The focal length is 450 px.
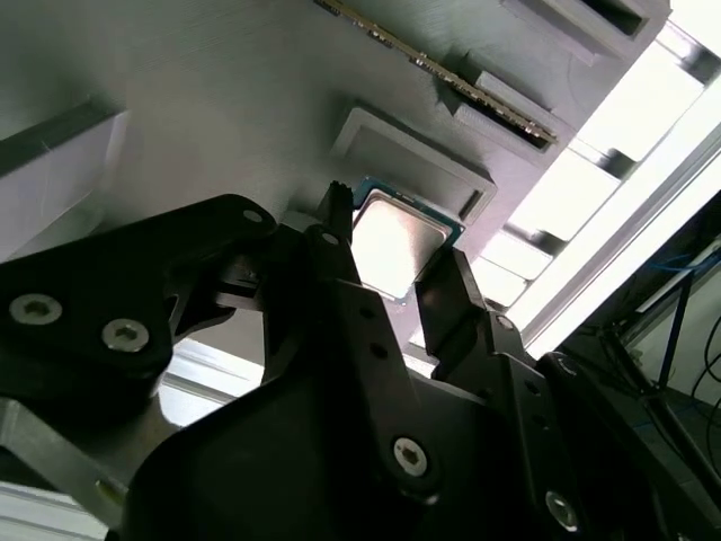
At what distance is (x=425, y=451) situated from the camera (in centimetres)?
6.7

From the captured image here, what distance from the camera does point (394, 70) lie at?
14.6 cm

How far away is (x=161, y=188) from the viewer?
17.0 cm

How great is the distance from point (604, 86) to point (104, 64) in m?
0.167

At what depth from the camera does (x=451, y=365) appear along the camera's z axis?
4.96 inches

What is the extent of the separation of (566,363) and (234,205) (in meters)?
0.094

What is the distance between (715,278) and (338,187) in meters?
1.262

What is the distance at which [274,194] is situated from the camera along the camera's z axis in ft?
0.560

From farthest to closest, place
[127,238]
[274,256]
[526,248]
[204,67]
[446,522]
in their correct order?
[526,248] > [204,67] > [274,256] > [127,238] > [446,522]

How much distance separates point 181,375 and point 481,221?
6.81 inches

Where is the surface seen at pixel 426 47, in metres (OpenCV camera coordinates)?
(0.022, -0.070, 0.142)

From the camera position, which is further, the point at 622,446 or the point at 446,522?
the point at 622,446

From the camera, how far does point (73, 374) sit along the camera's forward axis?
2.42 inches

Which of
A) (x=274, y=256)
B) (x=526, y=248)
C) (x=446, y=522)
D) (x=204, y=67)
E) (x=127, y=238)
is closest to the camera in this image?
(x=446, y=522)

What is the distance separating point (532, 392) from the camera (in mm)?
95

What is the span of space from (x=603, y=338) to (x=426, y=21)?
1.232 metres

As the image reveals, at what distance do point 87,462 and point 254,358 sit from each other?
164 mm

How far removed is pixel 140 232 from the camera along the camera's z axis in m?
0.090

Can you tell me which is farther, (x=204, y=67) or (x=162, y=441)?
(x=204, y=67)

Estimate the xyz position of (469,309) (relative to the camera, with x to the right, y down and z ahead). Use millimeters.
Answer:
(33, 13, 132)

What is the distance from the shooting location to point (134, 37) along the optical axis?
0.142m

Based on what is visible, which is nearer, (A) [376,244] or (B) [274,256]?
(B) [274,256]

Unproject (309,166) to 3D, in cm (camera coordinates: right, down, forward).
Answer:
(-1.8, -3.7, 16.5)
